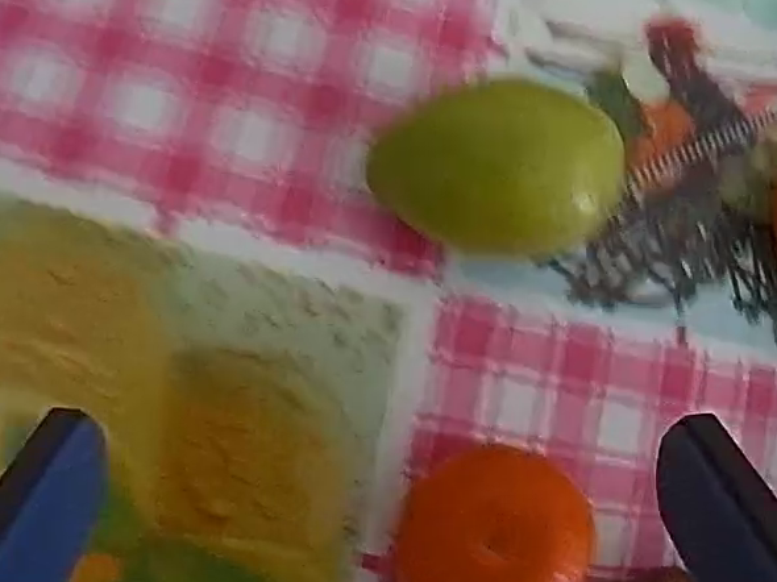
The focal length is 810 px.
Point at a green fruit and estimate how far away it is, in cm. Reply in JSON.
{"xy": [506, 162], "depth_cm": 15.1}
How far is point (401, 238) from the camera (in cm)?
17.5
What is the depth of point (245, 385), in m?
0.159
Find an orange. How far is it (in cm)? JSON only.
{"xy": [491, 548], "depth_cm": 13.1}
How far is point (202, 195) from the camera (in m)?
0.169
